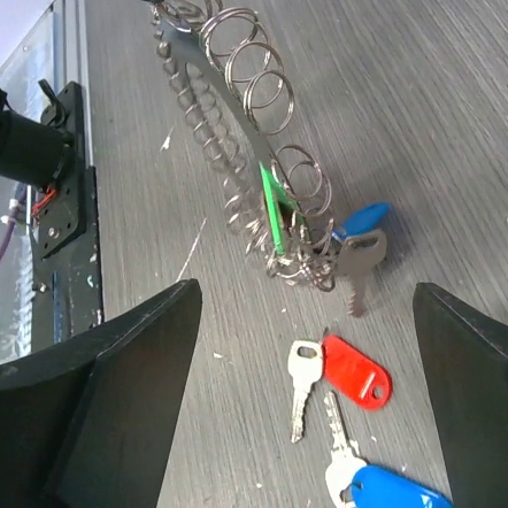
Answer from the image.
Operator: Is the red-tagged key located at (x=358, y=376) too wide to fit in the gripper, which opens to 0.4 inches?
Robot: yes
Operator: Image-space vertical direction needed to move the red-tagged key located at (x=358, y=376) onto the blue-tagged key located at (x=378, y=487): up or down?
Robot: down
